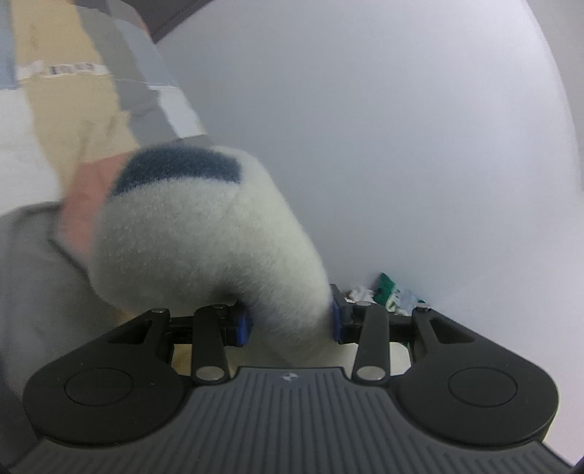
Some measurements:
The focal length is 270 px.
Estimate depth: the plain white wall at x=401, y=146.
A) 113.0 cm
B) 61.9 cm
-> A) 113.0 cm
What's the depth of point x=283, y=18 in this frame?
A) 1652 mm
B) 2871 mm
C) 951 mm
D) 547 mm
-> C) 951 mm
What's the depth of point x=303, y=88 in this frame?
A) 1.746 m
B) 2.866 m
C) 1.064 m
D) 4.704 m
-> C) 1.064 m
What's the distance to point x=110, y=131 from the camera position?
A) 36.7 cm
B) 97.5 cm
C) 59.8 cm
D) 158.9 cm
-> A) 36.7 cm
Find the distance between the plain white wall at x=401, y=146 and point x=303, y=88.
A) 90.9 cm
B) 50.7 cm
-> B) 50.7 cm
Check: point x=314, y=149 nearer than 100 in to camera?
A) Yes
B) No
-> A) Yes
